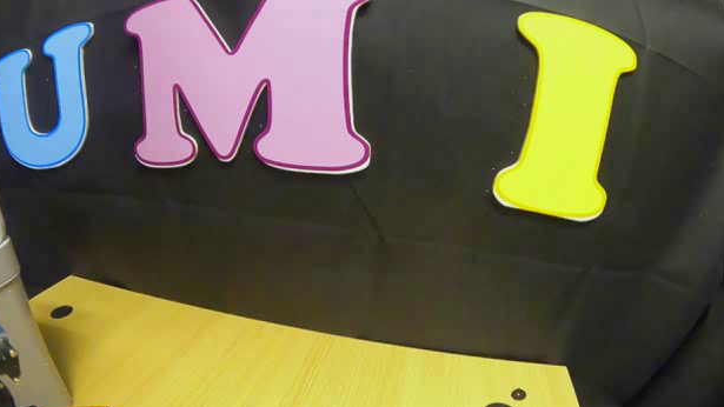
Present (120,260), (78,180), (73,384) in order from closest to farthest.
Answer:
(73,384), (78,180), (120,260)

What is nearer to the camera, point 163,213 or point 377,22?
point 377,22

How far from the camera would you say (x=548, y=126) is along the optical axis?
0.399 metres

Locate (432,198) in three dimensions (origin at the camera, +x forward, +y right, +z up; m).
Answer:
(0.463, 0.088, 0.010)

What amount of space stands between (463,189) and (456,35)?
21.3 cm

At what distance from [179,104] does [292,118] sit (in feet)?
0.544

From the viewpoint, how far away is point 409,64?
404 millimetres

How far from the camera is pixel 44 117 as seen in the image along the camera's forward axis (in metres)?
0.482

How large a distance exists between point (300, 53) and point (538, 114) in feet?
0.927

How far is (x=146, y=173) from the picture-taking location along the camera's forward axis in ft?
1.696

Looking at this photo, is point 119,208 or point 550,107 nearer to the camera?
point 550,107

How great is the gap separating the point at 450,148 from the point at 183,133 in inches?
13.85

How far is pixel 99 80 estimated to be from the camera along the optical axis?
457 millimetres

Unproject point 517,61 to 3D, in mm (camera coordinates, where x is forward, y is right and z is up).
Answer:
(380, 179, 195)

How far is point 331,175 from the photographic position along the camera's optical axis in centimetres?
47.3

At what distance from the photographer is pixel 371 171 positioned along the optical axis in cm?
46.2

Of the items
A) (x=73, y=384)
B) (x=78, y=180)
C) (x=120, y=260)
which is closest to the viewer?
(x=73, y=384)

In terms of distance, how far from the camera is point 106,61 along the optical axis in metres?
0.443

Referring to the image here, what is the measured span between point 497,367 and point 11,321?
2.301 feet

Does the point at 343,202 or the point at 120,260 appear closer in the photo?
the point at 343,202

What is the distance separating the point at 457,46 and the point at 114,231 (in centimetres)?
64.5

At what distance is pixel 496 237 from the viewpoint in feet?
1.530

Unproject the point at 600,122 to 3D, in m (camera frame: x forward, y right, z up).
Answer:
(0.381, 0.289, 0.130)
